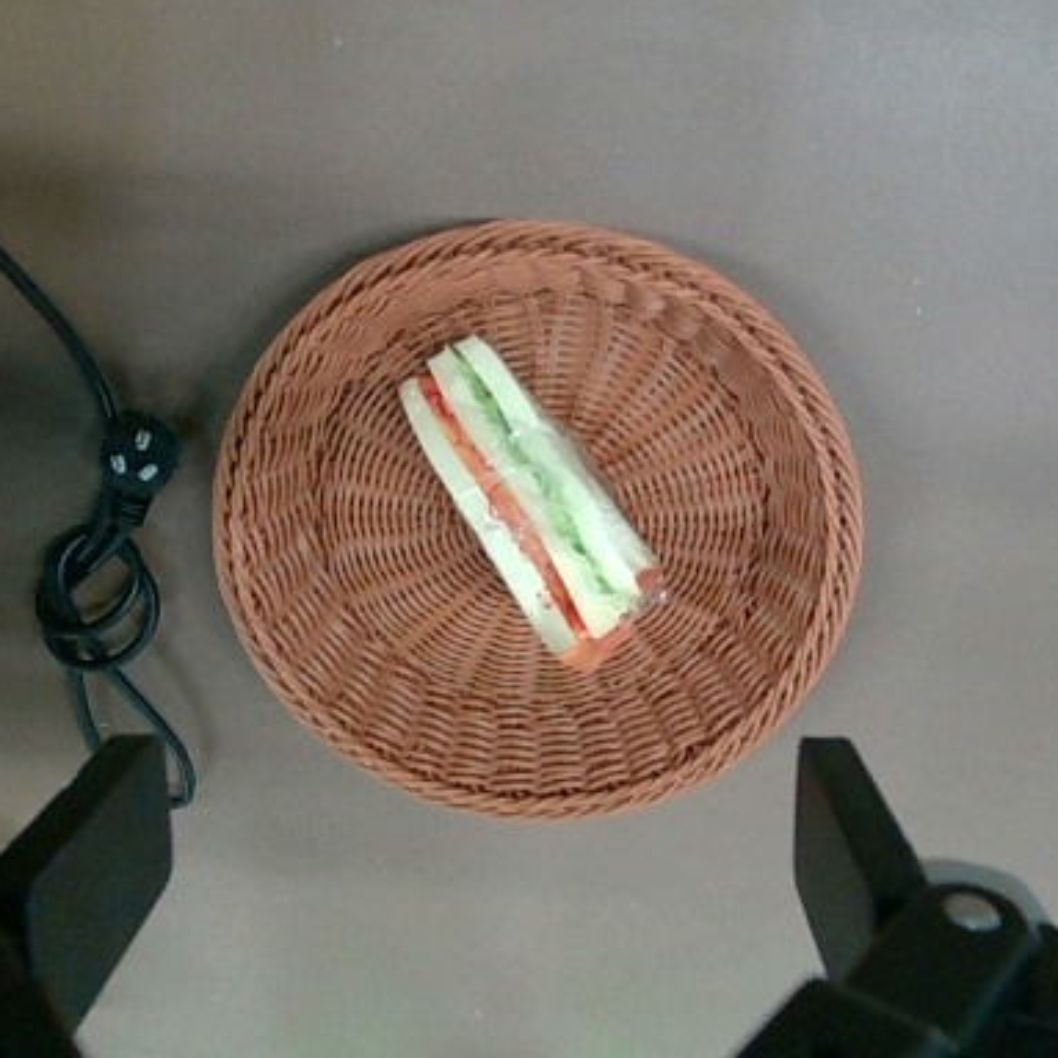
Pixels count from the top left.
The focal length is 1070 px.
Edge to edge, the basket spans 11.4 inches.
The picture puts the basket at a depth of 20.3 inches.
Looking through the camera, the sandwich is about 17.1 inches away.
